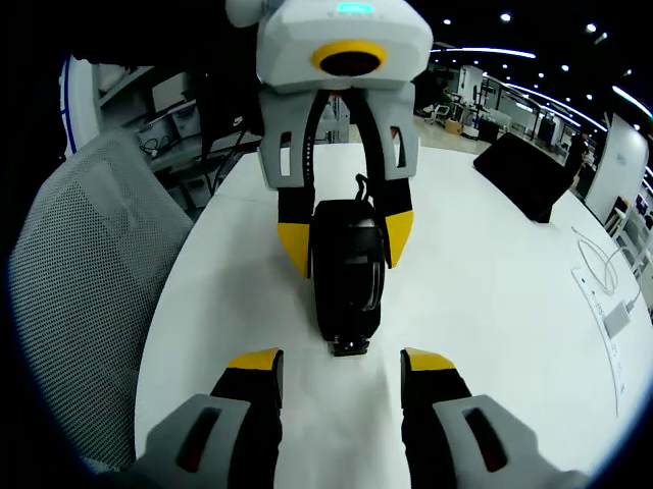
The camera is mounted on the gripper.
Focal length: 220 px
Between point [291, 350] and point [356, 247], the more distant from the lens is point [291, 350].
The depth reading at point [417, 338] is 0.16 m.
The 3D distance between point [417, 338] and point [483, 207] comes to 0.27 m.
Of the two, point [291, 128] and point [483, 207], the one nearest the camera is point [291, 128].
